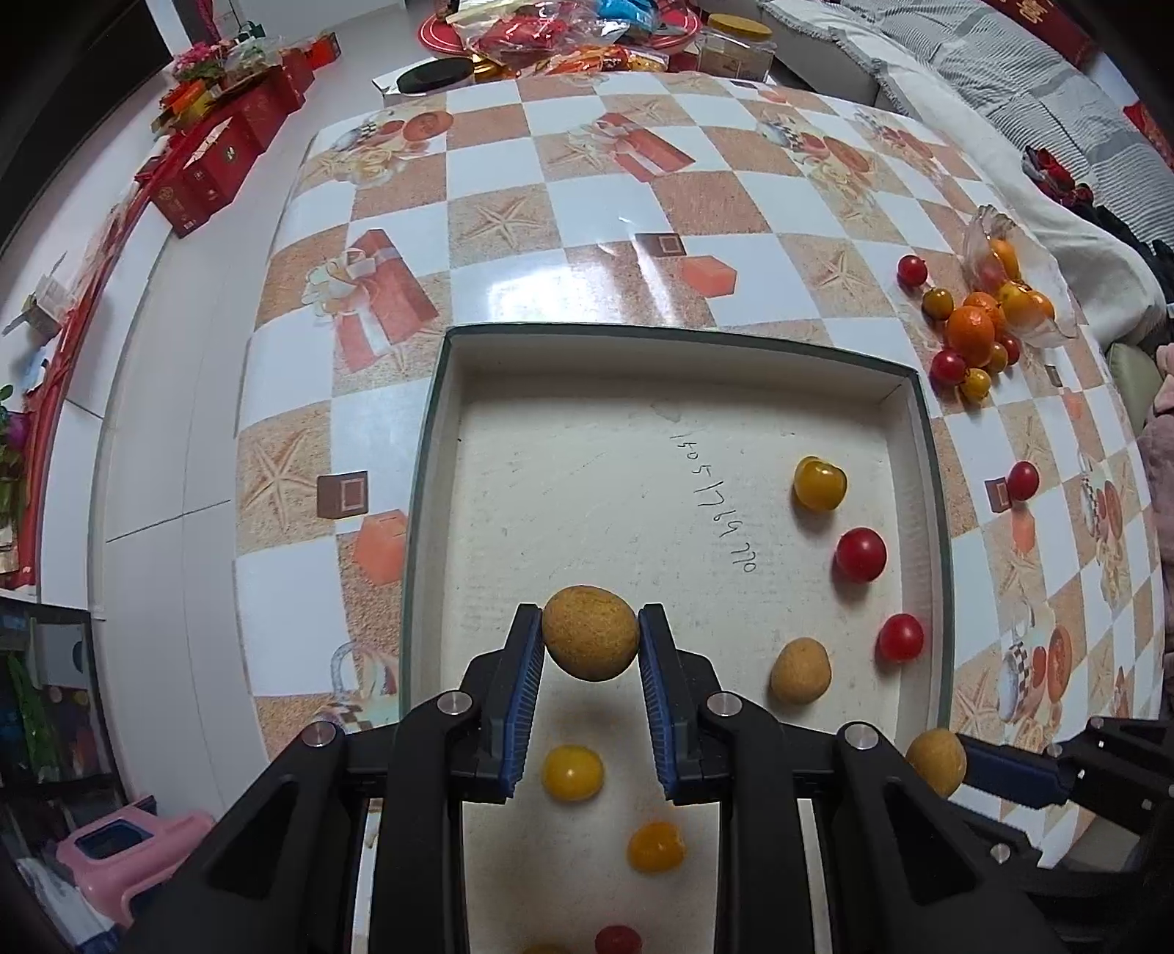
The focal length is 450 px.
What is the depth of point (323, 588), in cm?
16.6
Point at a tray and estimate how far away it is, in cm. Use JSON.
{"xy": [432, 470], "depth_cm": 15.7}
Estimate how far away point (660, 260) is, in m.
0.216
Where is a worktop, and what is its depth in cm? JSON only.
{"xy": [558, 242], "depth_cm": 21.8}
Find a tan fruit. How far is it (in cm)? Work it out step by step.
Pixel: (589, 643)
Edges: (591, 585), (591, 682)
Size in pixels = 682 - 585 = 97 px
Physical size ≈ 2.5 cm
Distance = focal length × physical size / size in pixels = 450 × 2.5 / 97 = 11.6 cm
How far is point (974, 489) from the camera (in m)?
0.189
